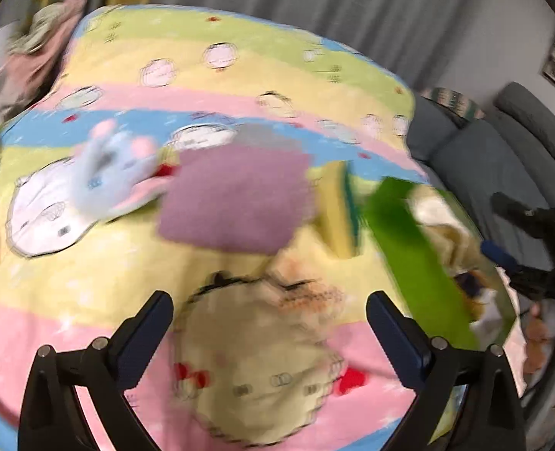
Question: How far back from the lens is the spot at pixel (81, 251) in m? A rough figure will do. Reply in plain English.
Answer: 0.16 metres or so.

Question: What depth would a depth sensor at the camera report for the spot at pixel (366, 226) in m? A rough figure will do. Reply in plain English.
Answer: Around 0.31 metres.

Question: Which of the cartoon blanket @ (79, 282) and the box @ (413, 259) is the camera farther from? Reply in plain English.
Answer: My answer is the box.

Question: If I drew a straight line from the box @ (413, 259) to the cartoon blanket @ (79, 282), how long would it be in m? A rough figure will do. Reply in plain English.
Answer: ~0.34 metres

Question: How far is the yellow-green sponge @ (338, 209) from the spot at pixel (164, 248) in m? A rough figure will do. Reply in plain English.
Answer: 0.17 metres or so.

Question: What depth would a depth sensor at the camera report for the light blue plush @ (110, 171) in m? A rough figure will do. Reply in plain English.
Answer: Close to 0.17 metres.

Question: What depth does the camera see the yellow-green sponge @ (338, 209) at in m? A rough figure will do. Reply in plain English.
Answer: 0.22 metres.

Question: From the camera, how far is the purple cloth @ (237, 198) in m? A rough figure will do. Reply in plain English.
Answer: Its depth is about 0.20 metres.

